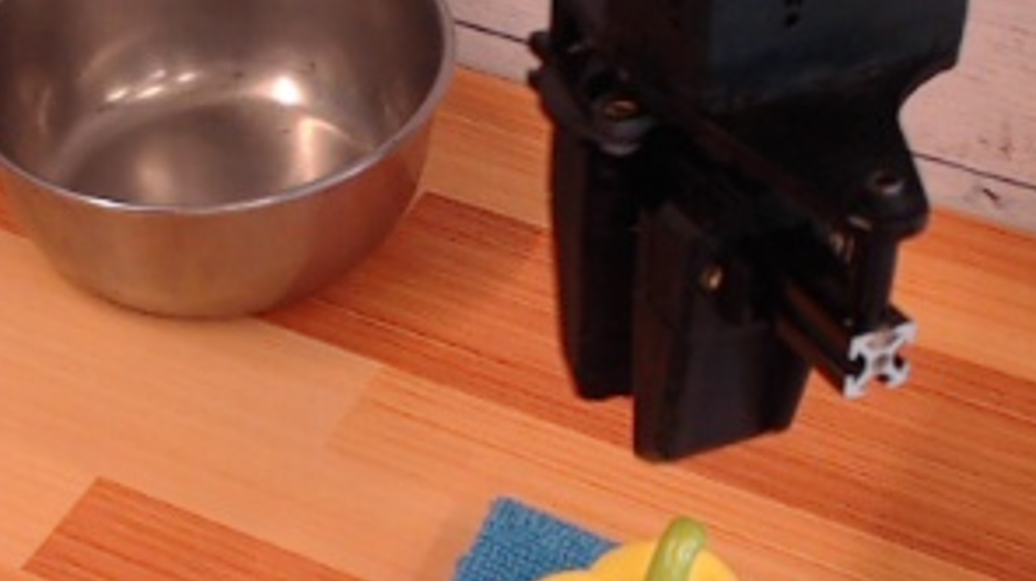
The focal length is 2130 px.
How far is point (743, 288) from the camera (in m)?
0.308
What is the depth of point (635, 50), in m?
0.311
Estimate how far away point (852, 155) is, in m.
0.285
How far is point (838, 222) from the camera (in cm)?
30.8
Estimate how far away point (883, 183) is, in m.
0.279
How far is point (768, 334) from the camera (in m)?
0.328
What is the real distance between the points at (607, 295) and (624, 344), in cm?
1.1
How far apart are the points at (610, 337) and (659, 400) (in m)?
0.028
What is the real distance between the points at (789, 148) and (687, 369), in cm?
4.2
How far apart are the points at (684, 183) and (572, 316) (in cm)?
3.8
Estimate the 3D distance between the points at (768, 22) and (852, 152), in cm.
2.4
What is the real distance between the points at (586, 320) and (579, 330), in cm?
0.3
